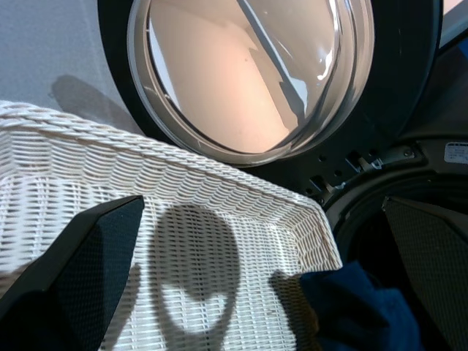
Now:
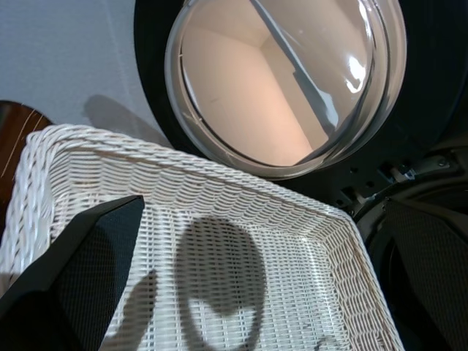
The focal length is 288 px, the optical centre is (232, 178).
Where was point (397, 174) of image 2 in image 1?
[364, 163]
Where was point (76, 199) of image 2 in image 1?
[22, 183]
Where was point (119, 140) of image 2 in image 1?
[67, 121]
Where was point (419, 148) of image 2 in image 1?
[385, 138]
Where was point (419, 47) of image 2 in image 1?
[387, 34]
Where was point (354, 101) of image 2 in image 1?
[320, 87]
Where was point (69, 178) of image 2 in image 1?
[12, 160]
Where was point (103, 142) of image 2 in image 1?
[48, 122]
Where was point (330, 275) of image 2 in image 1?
[297, 262]
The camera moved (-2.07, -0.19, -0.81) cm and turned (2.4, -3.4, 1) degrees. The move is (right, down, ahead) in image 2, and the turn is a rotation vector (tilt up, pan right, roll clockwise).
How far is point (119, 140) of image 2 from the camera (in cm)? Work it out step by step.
Same point in image 1: (67, 121)
Lens distortion: small
With the camera's turn undone = (67, 121) rotated by (-2.4, 3.4, -1) degrees = (89, 138)
Parallax in x = 89 - 119 = -30 px
Pixels from centre = 89 - 232 = -143 px
Depth = (focal length * move right - pixels from centre * move ahead) / parallax = (288 * (-2.07) - (-143) * (-0.81)) / (-30) = (-596.16 - 115.83) / (-30) = -711.99 / (-30) = 23.7 cm
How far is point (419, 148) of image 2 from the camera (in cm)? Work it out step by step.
Same point in image 1: (385, 138)
Lens distortion: small
With the camera's turn undone = (385, 138) rotated by (-2.4, 3.4, -1) degrees = (406, 146)
Parallax in x = 406 - 419 = -13 px
Pixels from centre = 406 - 232 = 174 px
Depth = (focal length * move right - pixels from centre * move ahead) / parallax = (288 * (-2.07) - 174 * (-0.81)) / (-13) = (-596.16 - (-140.94)) / (-13) = -455.22 / (-13) = 35.0 cm
